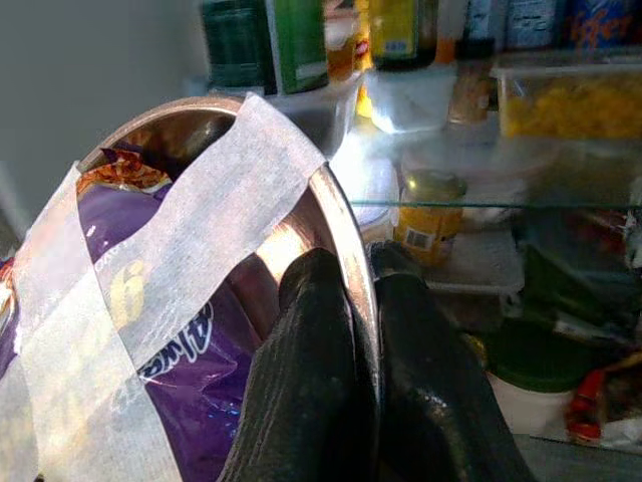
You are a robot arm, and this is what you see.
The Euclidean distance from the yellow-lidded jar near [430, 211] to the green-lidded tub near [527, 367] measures 16.6 cm.
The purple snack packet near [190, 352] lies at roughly 10.1 cm from the camera.
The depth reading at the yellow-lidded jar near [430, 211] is 38.9 cm.
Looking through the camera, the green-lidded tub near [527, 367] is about 36.4 cm away.
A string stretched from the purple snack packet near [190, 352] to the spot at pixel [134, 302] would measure 2.4 cm.
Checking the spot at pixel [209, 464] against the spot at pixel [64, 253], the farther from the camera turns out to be the spot at pixel [64, 253].
